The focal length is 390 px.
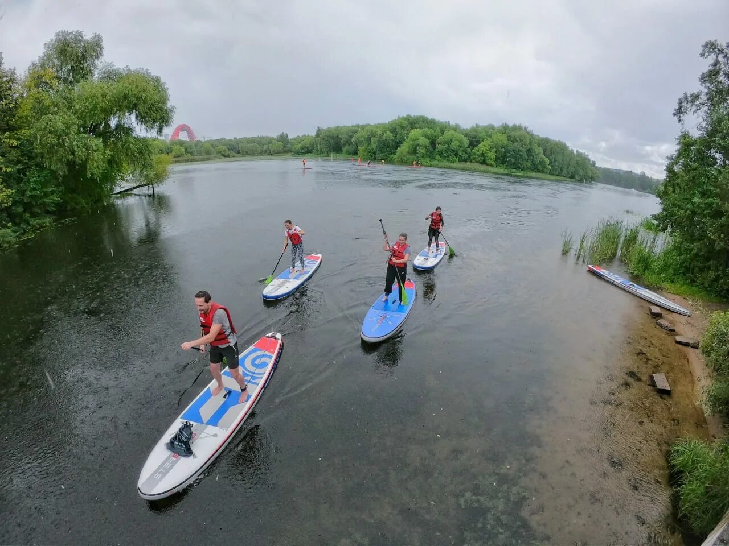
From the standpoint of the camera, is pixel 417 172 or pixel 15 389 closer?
pixel 15 389

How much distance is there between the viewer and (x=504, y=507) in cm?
659

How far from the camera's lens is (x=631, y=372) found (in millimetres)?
10555

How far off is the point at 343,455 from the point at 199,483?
2.53 meters

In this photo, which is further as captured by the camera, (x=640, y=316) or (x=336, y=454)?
(x=640, y=316)

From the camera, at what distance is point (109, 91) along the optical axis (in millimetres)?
22312

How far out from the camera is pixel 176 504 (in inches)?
249

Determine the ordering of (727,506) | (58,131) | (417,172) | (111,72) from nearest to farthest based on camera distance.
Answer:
(727,506) → (58,131) → (111,72) → (417,172)

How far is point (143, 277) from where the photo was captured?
14.9m

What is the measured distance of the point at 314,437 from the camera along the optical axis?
771cm

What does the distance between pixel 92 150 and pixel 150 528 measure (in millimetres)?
22380

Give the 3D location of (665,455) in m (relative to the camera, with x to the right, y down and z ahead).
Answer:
(6.10, 3.71, 7.86)

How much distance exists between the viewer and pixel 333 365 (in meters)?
9.95

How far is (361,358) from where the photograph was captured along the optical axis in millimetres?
10359

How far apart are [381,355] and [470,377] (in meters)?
2.36

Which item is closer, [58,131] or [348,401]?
[348,401]

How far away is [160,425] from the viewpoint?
25.4 ft

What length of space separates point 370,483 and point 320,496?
0.90 meters

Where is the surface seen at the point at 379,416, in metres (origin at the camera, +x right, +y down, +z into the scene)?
(0.31, 3.10, 8.35)

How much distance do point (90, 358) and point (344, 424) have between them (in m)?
6.80

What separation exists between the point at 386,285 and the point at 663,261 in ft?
46.2

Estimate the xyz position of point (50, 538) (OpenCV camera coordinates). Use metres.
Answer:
(-4.64, 3.93, 5.73)

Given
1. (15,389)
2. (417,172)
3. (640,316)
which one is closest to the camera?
(15,389)
